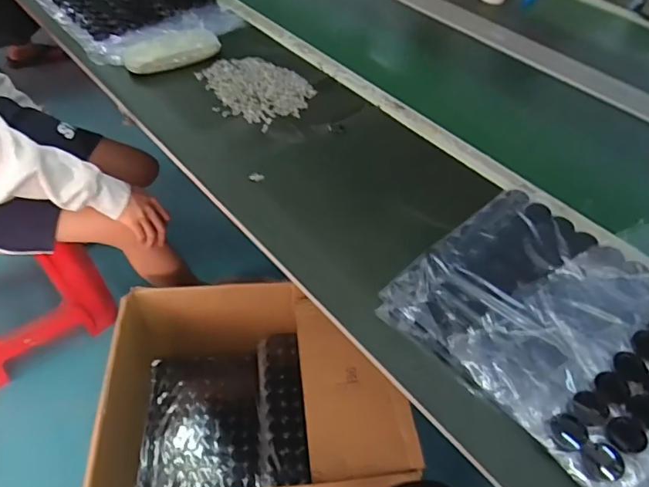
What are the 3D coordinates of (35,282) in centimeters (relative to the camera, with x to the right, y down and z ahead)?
(-92.2, 12.1, 152.6)

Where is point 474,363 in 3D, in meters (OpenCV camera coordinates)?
(0.144, 0.114, 0.468)

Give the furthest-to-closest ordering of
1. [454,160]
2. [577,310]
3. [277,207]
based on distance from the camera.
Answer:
[454,160]
[277,207]
[577,310]

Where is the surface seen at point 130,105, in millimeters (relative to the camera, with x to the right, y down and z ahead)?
(-302, -215, 730)

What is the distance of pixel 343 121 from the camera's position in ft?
2.350

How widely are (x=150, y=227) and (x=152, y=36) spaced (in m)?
0.340

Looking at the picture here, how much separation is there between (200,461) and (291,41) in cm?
87.7

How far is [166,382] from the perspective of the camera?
1.132 meters

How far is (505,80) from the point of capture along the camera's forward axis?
4.794 ft

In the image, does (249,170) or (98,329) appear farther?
(98,329)

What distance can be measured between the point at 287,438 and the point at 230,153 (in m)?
0.623

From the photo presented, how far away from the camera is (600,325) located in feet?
1.621

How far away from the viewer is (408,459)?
827 mm

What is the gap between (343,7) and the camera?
5.433 ft

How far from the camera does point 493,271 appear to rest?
55.2 cm

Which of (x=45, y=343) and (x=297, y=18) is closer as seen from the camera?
(x=45, y=343)

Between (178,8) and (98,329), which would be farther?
(98,329)

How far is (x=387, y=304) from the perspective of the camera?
51.3cm

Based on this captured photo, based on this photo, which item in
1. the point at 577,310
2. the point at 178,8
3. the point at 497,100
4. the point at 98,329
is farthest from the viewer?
the point at 497,100

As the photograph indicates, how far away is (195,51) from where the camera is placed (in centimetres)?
77.3

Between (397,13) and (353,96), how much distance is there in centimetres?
99.5

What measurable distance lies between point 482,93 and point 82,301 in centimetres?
132.1

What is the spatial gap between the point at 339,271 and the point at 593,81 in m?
1.089
